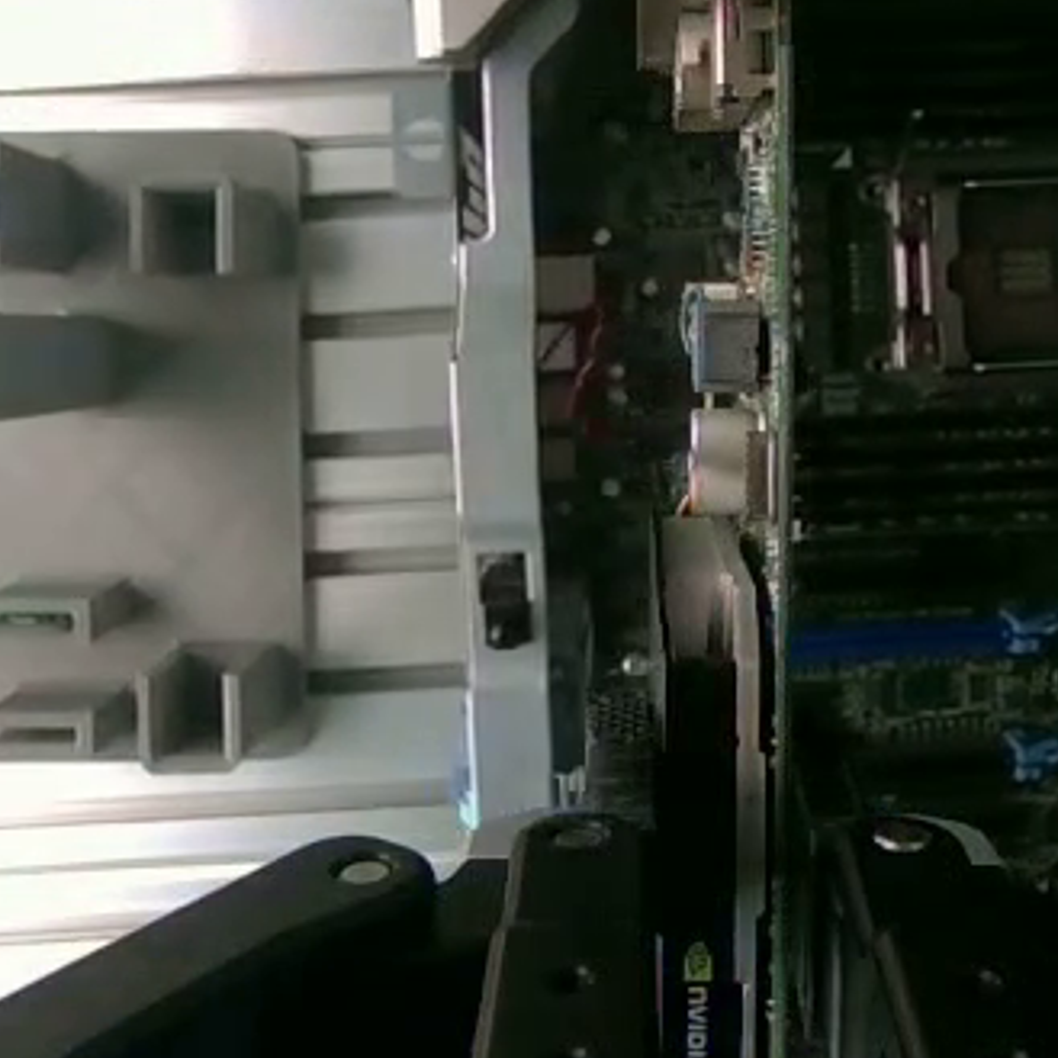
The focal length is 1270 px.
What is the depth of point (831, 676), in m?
0.41
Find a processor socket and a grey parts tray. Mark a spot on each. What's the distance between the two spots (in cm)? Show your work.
Processor socket: at (1024, 268), depth ~ 40.7 cm
Grey parts tray: at (36, 557), depth ~ 41.5 cm
Difference in the image plane ~ 33.6 cm
Depth difference = 41.5 - 40.7 = 0.8 cm
Straight-line distance = sqrt(difference in the image plane**2 + depth difference**2) = sqrt(33.6**2 + 0.8**2) = 33.6 cm
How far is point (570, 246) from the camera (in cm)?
40.1
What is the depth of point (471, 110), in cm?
27.1
